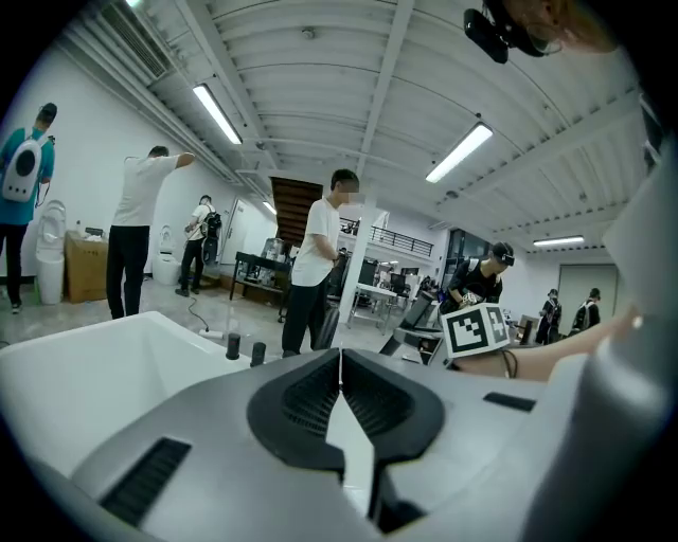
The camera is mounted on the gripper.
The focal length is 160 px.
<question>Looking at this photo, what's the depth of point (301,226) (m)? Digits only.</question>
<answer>4.54</answer>
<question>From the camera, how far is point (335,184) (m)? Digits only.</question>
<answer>1.18</answer>
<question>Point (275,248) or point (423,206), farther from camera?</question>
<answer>point (275,248)</answer>
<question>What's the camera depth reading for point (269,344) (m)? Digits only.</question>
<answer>1.62</answer>
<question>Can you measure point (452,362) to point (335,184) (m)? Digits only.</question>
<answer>1.31</answer>
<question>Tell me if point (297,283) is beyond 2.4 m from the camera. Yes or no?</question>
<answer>No</answer>
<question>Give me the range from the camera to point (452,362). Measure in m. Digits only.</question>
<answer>0.19</answer>
